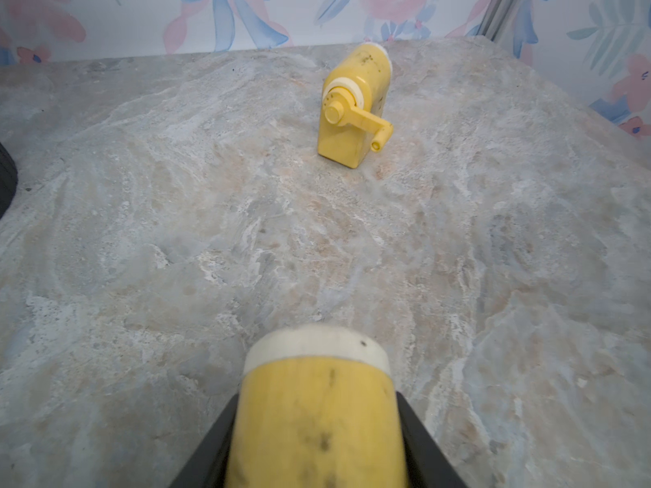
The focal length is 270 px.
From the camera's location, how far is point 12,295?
0.577ft

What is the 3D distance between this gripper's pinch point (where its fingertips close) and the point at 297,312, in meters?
0.102

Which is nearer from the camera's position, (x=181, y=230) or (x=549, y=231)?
(x=181, y=230)

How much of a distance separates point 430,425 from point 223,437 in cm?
14.1

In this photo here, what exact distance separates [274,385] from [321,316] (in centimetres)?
12.8

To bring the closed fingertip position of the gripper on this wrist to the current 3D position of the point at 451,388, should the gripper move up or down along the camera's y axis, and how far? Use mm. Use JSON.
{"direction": "down", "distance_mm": 36}

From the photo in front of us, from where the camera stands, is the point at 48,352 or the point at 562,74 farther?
the point at 562,74

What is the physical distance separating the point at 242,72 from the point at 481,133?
0.323 metres

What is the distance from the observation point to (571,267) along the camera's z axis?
0.249m

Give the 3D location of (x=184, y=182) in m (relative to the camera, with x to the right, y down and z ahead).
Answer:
(-0.131, -0.053, 0.249)

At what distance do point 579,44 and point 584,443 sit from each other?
0.572 m

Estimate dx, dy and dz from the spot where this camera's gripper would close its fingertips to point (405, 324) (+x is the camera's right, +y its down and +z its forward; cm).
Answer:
(6.1, 0.3, 10.5)

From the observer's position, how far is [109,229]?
213 millimetres

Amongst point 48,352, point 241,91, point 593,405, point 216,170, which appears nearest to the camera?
point 48,352

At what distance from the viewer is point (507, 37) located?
0.563 metres

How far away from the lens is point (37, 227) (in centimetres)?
20.6

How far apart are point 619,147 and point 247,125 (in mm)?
475

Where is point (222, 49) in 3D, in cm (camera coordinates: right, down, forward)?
(-16.4, -28.9, 43.1)

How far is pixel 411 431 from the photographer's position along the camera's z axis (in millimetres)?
75

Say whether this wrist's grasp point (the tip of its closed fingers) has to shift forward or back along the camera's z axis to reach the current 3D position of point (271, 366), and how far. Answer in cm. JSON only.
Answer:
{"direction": "back", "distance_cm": 2.3}

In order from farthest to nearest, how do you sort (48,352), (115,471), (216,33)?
1. (216,33)
2. (48,352)
3. (115,471)

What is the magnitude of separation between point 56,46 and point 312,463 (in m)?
0.544

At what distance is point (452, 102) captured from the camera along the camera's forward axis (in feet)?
1.279

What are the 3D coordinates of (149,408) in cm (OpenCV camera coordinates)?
(-10.1, 8.8, 15.2)

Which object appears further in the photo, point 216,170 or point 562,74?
point 562,74

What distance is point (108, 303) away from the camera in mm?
181

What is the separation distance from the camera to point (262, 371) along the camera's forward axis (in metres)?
0.072
